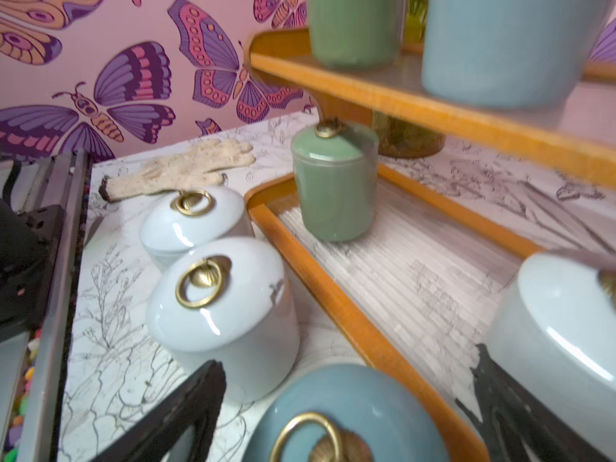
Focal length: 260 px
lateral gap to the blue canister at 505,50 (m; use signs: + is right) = +0.068
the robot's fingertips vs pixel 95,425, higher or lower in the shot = higher
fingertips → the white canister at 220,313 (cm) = 7.3
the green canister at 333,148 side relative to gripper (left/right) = left
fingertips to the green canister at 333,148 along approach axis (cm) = 15.4
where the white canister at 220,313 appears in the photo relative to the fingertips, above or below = above
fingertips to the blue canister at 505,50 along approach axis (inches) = 2.8
